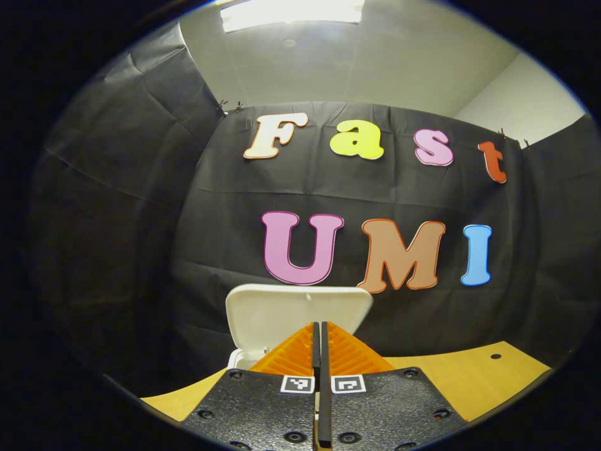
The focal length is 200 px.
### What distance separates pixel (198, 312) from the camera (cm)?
That's 70.7 cm.

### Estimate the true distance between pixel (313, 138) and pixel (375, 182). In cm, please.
Approximately 34.2 cm.

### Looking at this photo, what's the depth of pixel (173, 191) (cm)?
66.5 cm or so.

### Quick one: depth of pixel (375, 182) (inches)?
Roughly 26.8 in from the viewpoint.

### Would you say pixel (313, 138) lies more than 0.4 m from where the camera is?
Yes

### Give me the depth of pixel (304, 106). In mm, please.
847 mm.

